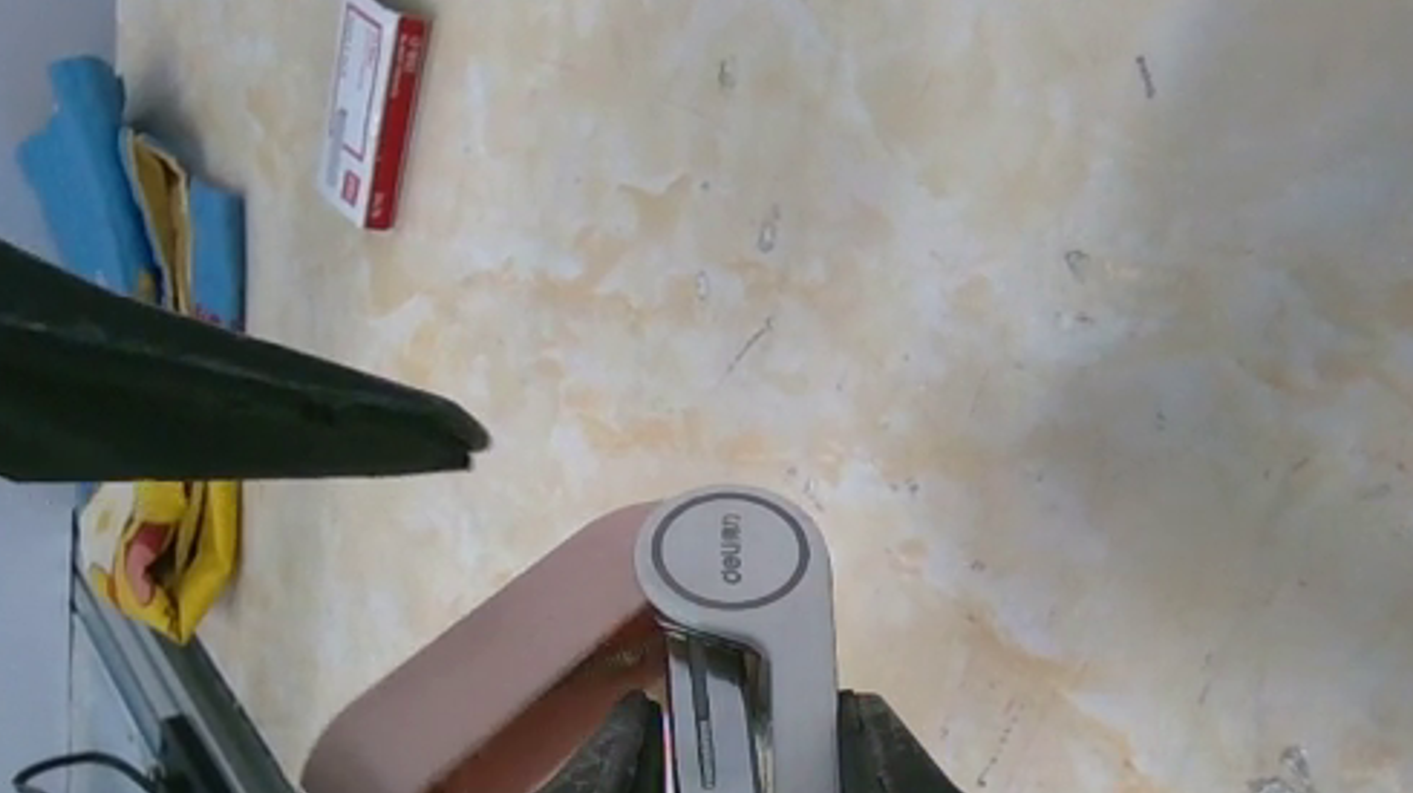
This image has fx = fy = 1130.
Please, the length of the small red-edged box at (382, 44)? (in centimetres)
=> 6.7 centimeters
